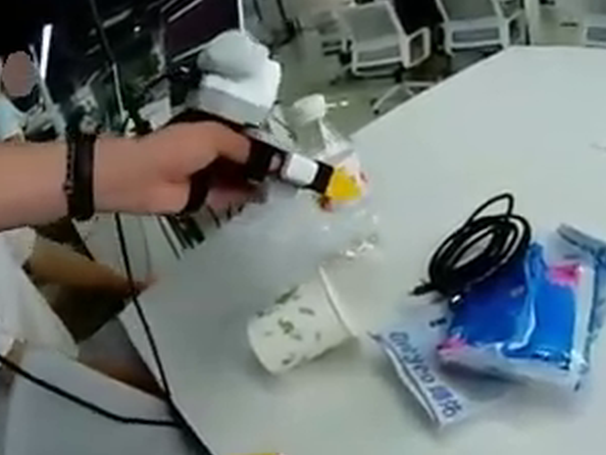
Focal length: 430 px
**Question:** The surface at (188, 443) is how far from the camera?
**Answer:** 35.4 centimetres.

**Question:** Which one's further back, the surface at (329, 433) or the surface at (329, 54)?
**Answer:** The surface at (329, 54).

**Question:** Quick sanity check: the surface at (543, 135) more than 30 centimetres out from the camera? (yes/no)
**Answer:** Yes.

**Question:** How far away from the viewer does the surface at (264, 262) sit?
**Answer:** 54.0 centimetres.

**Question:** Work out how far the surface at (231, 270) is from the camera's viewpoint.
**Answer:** 55.7 centimetres.

